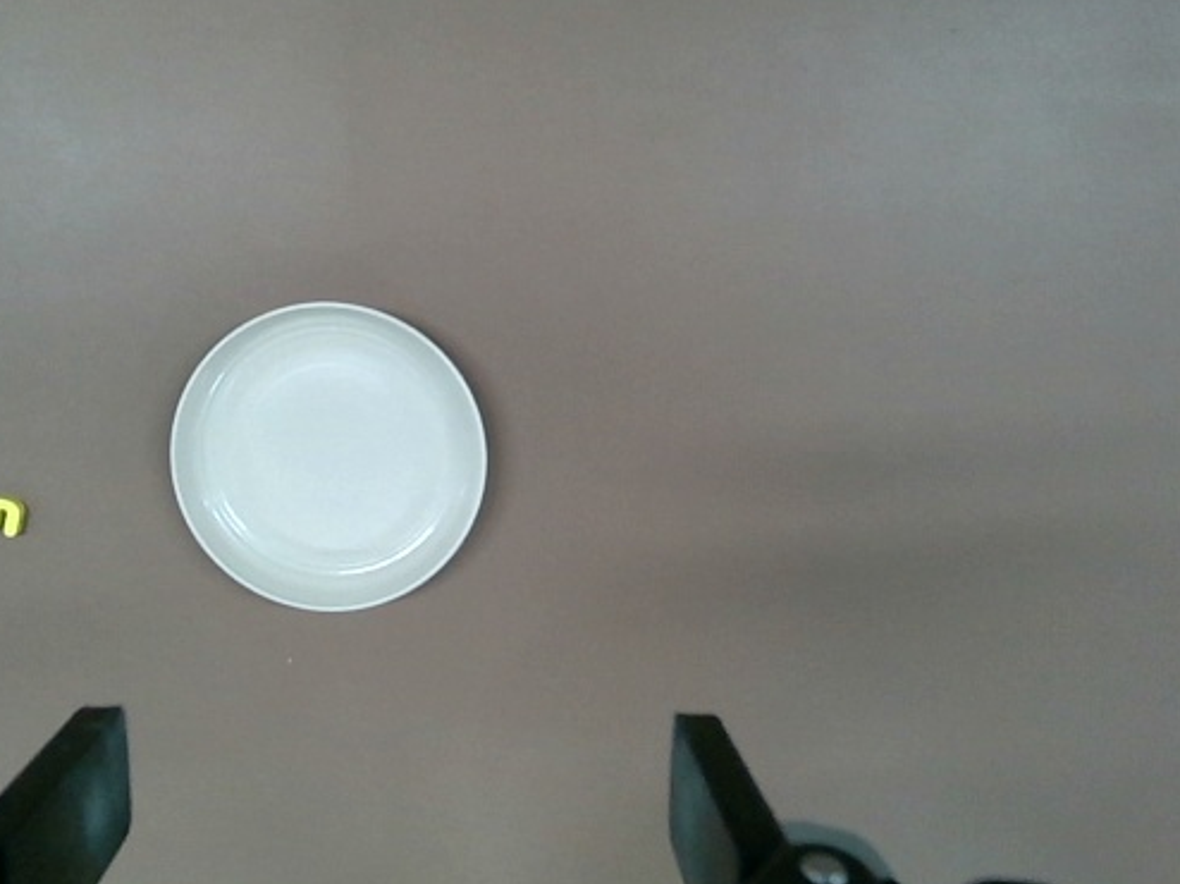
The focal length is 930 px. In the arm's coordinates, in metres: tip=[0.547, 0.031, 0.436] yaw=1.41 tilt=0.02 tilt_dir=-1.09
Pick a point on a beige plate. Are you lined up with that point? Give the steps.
Beige plate: pixel (328, 455)
Where the gripper would land: (455, 407)
Error right in the picture ≈ -0.082 m
Error up in the picture ≈ -0.032 m
Picture right, in the arm's axes = (cos(yaw), sin(yaw)) = (cos(1.41), sin(1.41)) = (0.160, 0.987)
Picture up, in the arm's axes = (-sin(yaw), cos(yaw)) = (-0.987, 0.160)
Move = error right × picture right + error up × picture up = -0.082 × (0.160, 0.987) + (-0.032) × (-0.987, 0.160) = (0.018, -0.086) m
New position = tip + move = (0.547, 0.031) + (0.018, -0.086) = (0.565, -0.055) m
Distance to move = √(0.018² + (-0.086)²) = 0.088 m
Lined up (within 0.02 m)? 0.088 ≥ 0.02, so no
